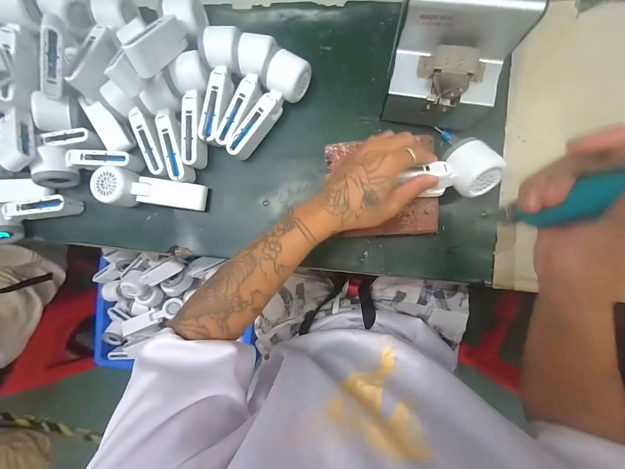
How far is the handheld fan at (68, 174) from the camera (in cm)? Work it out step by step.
Edges: (34, 160), (142, 170)
True size ≈ 17.2 cm
Size in pixels = √((142 - 34)² + (170 - 160)²) = 108 px
Focal length ≈ 270 px
Distance = focal length × true size / size in pixels = 270 × 17.2 / 108 = 43.0 cm
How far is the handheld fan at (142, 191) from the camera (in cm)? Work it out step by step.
Edges: (89, 181), (206, 202)
True size ≈ 18.3 cm
Size in pixels = √((206 - 89)² + (202 - 181)²) = 119 px
Distance = focal length × true size / size in pixels = 270 × 18.3 / 119 = 41.5 cm
